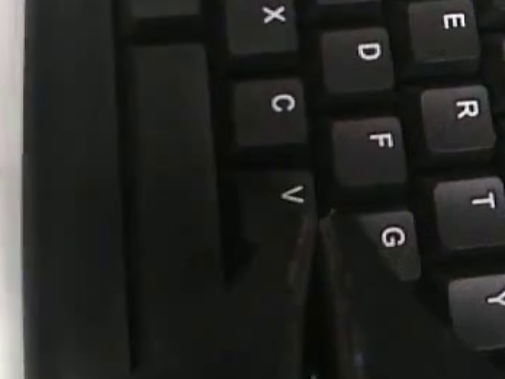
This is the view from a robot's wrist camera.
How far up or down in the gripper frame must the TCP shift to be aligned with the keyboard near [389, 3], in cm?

up: 4.0 cm

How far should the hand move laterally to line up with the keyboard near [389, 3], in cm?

right: 1.7 cm

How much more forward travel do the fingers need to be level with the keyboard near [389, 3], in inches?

1.9 in

